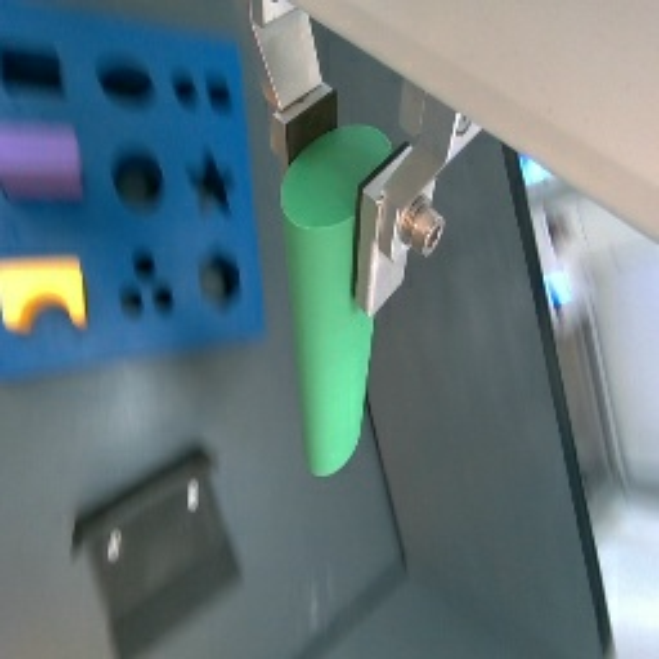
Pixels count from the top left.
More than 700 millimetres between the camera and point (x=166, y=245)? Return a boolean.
false
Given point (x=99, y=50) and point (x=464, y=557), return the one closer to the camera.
point (x=99, y=50)
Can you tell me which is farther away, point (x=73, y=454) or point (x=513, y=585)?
point (x=513, y=585)
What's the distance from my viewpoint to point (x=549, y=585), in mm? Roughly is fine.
474 millimetres
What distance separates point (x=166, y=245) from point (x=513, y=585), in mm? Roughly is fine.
493 millimetres
